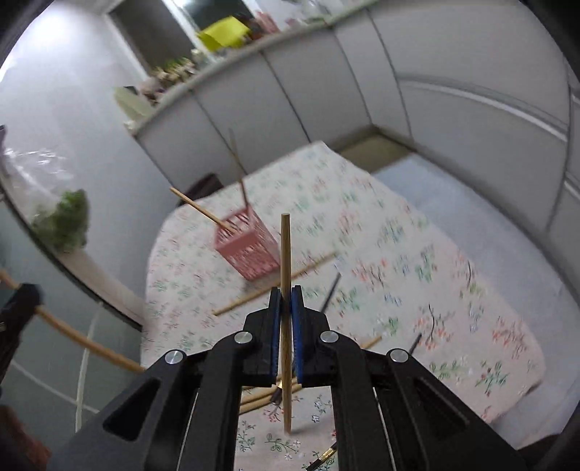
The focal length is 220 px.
Point (420, 331) vs the dark chopstick at pixel (329, 294), which is nearer the lens?
Options: point (420, 331) | the dark chopstick at pixel (329, 294)
point (420, 331)

Please tell me the depth of point (298, 309) as seen from the camera.
Options: 14.6 centimeters | 9.8 centimeters | 21.8 centimeters | 32.7 centimeters
9.8 centimeters

Camera distance of the floral tablecloth at pixel (398, 254)?
Options: 40.9 centimeters | 60.4 centimeters | 89.3 centimeters | 27.7 centimeters
27.7 centimeters

Estimate the camera's range to the pink basket at pixel (247, 250).
Options: 33.1 centimeters | 16.0 centimeters
33.1 centimeters

